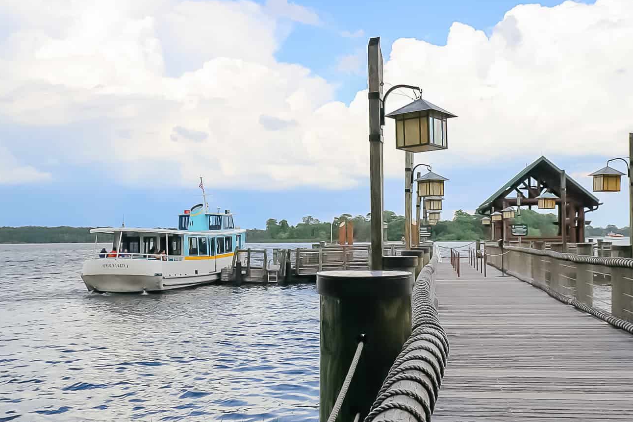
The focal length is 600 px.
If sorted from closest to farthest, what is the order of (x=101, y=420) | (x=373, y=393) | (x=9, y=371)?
(x=373, y=393) → (x=101, y=420) → (x=9, y=371)

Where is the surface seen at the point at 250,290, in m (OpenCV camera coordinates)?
(-4.01, 4.84, 36.41)

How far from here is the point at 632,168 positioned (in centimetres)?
2289

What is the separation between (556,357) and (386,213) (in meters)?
51.0

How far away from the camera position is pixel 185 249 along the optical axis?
38008 millimetres

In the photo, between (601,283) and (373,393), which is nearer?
(373,393)

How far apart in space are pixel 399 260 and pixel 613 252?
2509cm

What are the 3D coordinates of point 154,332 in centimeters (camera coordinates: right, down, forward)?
(-581, 437, 2163)

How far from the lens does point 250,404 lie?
10.9 metres

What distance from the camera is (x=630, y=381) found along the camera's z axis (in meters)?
5.07

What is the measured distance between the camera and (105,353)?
699 inches

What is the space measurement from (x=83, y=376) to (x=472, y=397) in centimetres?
1217

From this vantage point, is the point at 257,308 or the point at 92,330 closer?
the point at 92,330

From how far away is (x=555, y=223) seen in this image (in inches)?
1367

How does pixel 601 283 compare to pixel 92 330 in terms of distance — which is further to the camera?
pixel 601 283

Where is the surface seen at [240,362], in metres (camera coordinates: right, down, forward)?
(-1.94, 3.90, 15.35)

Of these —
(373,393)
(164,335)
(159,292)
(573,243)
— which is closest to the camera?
(373,393)

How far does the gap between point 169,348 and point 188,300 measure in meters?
13.8

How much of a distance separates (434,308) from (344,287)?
0.77 m

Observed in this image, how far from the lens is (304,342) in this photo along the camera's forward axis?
18.7 metres

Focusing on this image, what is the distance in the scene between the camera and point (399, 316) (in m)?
3.79

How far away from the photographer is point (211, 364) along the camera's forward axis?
1527cm

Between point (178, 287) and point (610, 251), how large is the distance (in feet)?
78.9
